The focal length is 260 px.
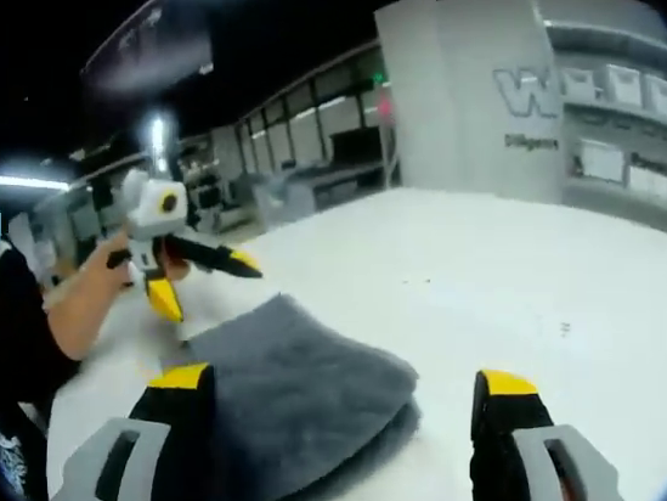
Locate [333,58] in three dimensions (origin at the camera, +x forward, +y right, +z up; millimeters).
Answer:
(3188, -9, 2960)

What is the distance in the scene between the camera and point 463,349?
219 mm

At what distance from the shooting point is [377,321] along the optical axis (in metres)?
0.290

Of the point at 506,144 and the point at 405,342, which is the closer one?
the point at 405,342

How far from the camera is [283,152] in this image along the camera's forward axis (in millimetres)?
4976

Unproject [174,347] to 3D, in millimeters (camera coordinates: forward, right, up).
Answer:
(291, -222, -133)

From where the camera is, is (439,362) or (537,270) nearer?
(439,362)

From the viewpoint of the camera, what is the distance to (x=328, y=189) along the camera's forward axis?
222.9cm

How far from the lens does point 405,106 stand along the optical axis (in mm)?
2197

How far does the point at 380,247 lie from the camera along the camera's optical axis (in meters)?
0.490

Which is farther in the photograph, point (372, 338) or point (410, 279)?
point (410, 279)

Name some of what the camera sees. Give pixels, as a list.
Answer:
- towel [294, 381]

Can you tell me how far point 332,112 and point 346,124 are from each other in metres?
0.371

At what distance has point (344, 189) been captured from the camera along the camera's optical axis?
232.8 centimetres

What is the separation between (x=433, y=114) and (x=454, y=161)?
48.5 centimetres

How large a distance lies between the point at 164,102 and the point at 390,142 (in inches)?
91.11

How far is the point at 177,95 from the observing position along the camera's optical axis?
42.7 centimetres

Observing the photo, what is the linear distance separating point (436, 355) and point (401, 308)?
8.9 cm
